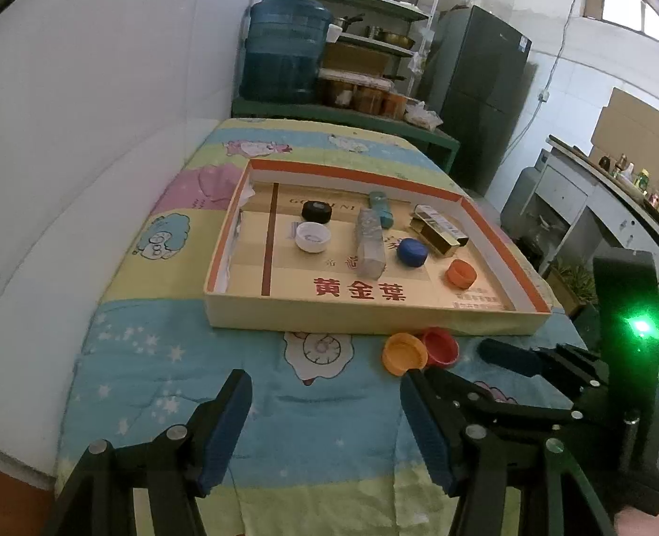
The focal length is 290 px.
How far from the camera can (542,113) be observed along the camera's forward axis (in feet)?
4.882

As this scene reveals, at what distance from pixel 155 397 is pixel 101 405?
0.129 feet

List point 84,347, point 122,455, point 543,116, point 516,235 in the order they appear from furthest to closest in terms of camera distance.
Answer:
point 543,116, point 516,235, point 84,347, point 122,455

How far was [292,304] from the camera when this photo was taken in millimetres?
171

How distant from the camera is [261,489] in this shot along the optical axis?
0.362 ft

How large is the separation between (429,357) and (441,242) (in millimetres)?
150

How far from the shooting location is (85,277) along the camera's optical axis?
155 millimetres

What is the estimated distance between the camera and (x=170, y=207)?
0.281 meters

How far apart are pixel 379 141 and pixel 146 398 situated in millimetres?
687

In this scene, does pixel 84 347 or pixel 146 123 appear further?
pixel 146 123

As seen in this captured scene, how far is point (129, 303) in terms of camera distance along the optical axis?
177mm

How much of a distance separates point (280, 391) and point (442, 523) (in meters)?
0.126

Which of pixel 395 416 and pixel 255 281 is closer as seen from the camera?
pixel 395 416

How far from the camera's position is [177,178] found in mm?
340

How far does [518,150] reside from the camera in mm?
1801

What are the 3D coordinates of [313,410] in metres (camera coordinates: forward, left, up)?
(0.150, 0.009, -0.080)

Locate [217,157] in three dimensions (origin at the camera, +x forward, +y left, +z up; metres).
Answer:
(0.411, 0.175, 0.179)

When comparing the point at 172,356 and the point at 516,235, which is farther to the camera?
the point at 516,235

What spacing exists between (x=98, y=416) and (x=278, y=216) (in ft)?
0.761

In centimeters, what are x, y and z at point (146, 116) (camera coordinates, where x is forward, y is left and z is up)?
(22.9, 18.9, 16.4)

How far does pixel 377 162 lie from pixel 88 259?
478 mm

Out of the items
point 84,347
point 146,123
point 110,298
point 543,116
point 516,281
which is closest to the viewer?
point 84,347

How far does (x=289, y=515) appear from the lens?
0.335 feet
